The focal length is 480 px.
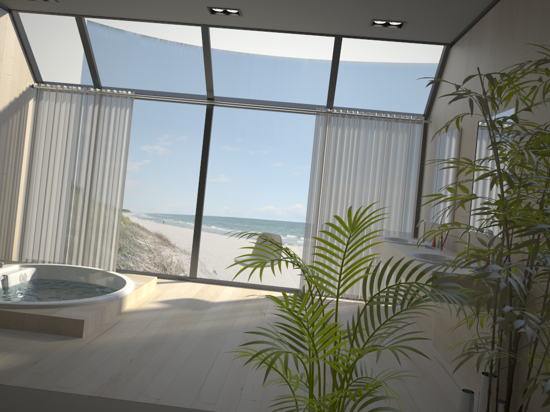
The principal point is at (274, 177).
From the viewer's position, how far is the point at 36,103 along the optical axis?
5.53 meters

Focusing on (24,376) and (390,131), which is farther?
(390,131)

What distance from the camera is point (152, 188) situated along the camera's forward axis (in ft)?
49.6

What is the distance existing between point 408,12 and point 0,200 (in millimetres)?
4557

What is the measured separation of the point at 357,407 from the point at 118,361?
147 cm

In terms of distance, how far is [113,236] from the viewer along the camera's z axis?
539 cm

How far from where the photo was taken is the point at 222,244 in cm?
1565

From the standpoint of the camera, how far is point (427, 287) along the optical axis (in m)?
2.83

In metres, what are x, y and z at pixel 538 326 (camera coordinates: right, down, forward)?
(0.82, 0.47, 1.48)

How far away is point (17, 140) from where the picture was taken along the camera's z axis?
5345mm

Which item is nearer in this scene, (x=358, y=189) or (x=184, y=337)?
(x=184, y=337)

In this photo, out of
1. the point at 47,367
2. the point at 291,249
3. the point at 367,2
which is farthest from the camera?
the point at 291,249

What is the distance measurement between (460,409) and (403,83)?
1354 centimetres

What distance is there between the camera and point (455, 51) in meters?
4.57

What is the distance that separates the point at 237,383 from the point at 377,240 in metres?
2.40

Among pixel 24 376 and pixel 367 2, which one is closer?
pixel 24 376

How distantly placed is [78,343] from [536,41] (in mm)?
3505

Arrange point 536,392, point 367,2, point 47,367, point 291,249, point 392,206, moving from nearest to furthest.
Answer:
point 536,392
point 47,367
point 367,2
point 392,206
point 291,249

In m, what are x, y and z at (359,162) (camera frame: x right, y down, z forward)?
(0.94, -0.16, 5.31)

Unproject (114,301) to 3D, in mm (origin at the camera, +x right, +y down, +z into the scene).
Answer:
(-1291, 1002, 3830)

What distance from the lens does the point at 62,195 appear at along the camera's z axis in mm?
5448

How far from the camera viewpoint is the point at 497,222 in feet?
10.6

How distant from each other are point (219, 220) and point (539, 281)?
14215mm
